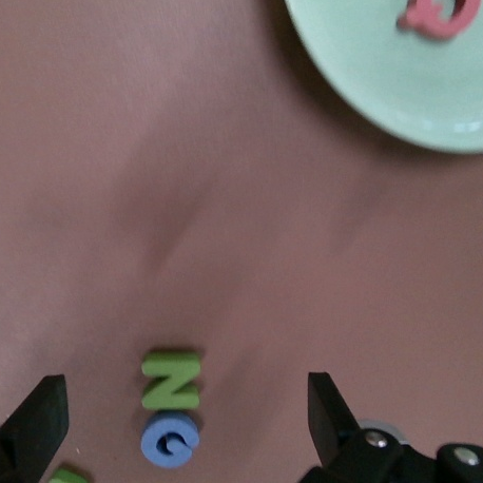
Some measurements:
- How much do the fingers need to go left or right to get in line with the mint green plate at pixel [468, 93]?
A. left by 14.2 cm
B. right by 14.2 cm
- B
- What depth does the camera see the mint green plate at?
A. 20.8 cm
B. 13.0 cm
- A
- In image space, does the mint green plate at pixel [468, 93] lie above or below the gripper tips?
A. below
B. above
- B
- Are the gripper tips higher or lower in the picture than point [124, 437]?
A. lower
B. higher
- B
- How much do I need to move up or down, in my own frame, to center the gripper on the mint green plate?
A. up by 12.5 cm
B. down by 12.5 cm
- A
